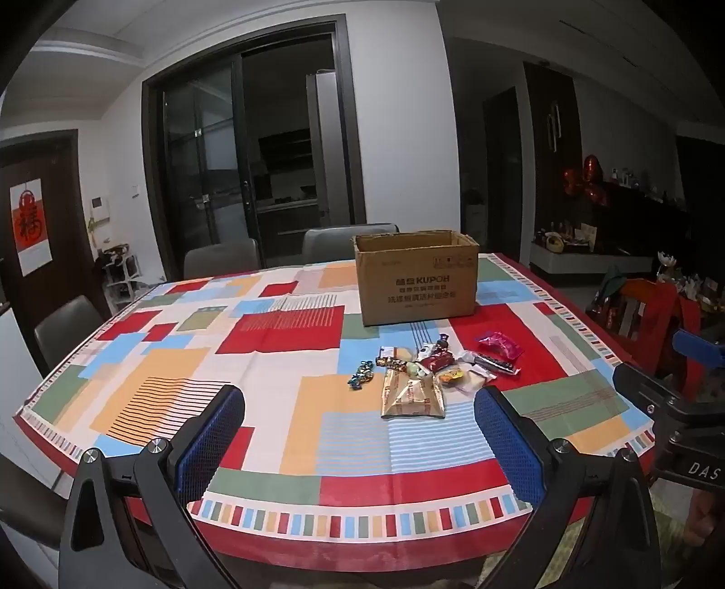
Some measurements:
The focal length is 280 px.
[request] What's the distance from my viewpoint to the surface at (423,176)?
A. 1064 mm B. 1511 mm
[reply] B
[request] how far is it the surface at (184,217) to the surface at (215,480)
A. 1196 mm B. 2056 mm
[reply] B
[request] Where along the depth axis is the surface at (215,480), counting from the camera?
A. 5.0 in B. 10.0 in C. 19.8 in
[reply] B
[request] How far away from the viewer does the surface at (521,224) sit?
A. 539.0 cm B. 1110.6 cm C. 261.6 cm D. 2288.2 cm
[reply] C
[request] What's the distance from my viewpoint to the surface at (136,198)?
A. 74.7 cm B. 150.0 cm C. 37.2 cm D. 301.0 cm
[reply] B
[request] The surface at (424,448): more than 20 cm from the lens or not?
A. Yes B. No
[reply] A
